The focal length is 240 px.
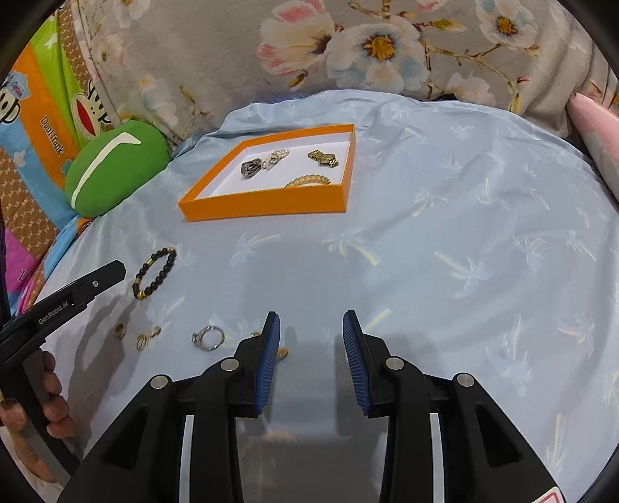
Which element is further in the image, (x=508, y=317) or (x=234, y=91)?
(x=234, y=91)

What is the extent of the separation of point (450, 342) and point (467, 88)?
0.559 metres

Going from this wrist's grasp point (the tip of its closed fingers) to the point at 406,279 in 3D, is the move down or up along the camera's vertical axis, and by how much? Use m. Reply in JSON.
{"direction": "up", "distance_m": 0.023}

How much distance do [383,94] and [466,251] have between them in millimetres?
387

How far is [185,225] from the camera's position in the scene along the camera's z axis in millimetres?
279

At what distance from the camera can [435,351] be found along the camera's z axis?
0.120 meters

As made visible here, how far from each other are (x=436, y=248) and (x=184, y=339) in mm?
209

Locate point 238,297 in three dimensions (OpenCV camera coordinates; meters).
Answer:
(-0.056, 0.029, 0.178)

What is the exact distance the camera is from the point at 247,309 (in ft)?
0.557

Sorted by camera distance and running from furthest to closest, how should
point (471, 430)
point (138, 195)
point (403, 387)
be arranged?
point (138, 195), point (403, 387), point (471, 430)

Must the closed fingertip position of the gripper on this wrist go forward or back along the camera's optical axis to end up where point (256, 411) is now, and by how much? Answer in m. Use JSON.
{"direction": "back", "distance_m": 0.066}

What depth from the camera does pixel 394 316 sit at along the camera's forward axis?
5.61 inches

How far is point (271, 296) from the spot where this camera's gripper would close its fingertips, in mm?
54

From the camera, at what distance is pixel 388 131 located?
13.05 inches

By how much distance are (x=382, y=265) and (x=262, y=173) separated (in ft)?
0.809

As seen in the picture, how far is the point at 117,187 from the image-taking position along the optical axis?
45.2 centimetres

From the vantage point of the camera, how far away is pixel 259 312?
165 millimetres

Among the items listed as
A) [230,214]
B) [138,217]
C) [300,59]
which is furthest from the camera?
[300,59]

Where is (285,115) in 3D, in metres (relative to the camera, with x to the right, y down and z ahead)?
(-0.054, -0.304, 0.437)

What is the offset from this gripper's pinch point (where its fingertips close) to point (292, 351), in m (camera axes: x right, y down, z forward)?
(-0.013, 0.020, 0.011)

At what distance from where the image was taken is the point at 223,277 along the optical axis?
0.198 metres

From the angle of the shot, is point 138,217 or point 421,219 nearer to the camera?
point 421,219

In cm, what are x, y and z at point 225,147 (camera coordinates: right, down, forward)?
(-18.7, -24.6, 46.0)

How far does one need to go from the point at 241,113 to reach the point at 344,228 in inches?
17.18

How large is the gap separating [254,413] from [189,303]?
5.85 inches

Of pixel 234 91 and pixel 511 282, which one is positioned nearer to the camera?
pixel 511 282

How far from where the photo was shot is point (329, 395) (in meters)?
0.117
